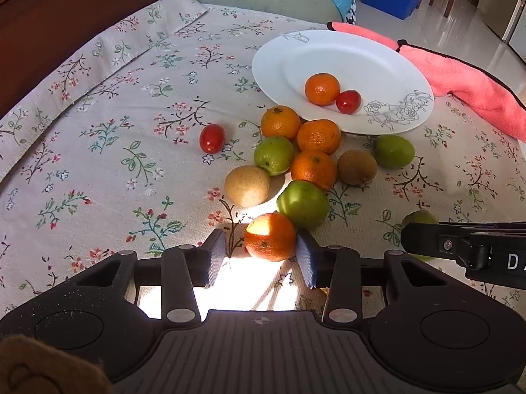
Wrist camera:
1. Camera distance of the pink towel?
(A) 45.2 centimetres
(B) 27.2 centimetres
B
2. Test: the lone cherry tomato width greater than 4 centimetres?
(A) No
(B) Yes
A
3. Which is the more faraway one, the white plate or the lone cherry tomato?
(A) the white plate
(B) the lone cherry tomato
A
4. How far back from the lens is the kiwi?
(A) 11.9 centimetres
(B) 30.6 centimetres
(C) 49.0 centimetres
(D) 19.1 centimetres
D
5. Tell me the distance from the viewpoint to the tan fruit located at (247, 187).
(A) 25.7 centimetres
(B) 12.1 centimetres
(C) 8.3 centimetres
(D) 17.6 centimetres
D
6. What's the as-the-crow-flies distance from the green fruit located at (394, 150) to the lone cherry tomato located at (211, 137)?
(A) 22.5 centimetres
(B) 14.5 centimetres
B
